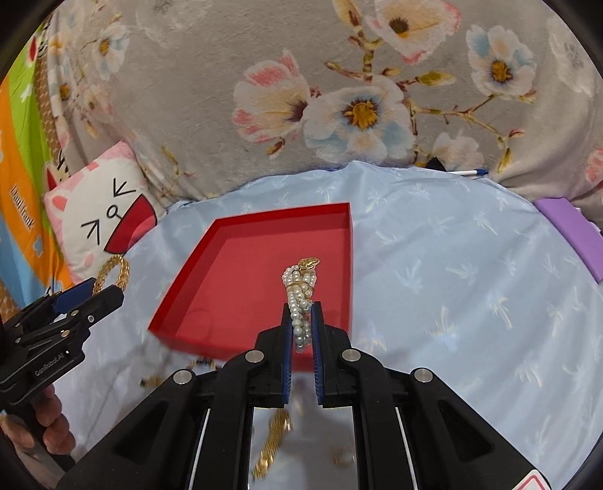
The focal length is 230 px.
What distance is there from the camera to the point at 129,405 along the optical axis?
0.195 m

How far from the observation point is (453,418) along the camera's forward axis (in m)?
0.041

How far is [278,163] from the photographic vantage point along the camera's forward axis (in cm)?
50.6

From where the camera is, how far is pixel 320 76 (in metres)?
0.328

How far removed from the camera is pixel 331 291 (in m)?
0.289

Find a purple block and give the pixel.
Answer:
[573,230]

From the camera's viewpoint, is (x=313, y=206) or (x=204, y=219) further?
(x=204, y=219)

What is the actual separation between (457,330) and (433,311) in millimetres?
37

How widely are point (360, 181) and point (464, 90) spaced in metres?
0.288

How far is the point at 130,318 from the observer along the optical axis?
32.2 centimetres

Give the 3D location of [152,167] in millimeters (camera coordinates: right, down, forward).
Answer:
(-445, -253, 550)

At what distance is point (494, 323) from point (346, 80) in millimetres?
433

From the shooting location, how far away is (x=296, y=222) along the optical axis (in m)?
0.383

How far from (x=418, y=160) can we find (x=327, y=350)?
1.621 feet

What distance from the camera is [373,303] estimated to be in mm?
262

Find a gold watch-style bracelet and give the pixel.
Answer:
(273,444)

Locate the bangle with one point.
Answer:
[112,271]

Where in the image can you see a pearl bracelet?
(299, 290)

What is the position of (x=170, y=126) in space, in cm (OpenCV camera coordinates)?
(-31.9, -30.8, 43.5)

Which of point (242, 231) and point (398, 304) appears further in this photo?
point (242, 231)
